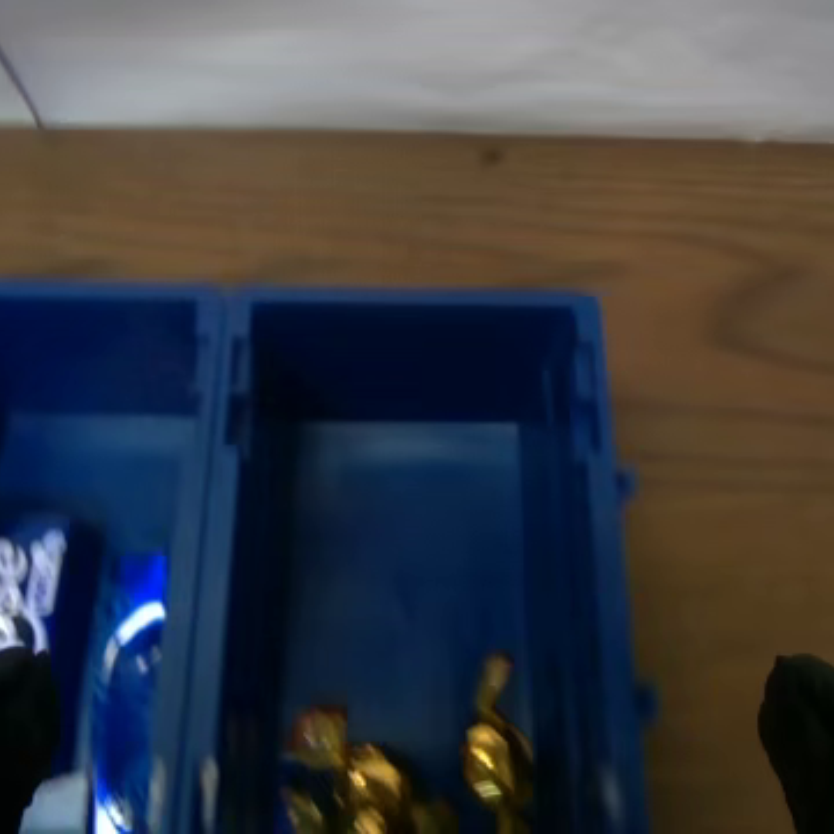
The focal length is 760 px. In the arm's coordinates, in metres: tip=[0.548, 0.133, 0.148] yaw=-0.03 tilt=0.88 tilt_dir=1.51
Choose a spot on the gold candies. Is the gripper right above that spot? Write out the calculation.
Gold candies: pixel (388, 761)
Spot straight below the gripper: (397, 698)
Error right in the picture ≈ -0.002 m
Error up in the picture ≈ -0.018 m
Picture right, in the arm's axes = (cos(yaw), sin(yaw)) = (cos(-0.03), sin(-0.03)) = (1.000, -0.030)
Picture up, in the arm's axes = (-sin(yaw), cos(yaw)) = (0.030, 1.000)
Move = error right × picture right + error up × picture up = -0.002 × (1.000, -0.030) + (-0.018) × (0.030, 1.000) = (-0.003, -0.018) m
Goal = tip + move = (0.548, 0.133) + (-0.003, -0.018) = (0.545, 0.115) m
Length of the move = √((-0.003)² + (-0.018)²) = 0.018 m
Lined up (within 0.02 m)? 0.018 < 0.02, so yes
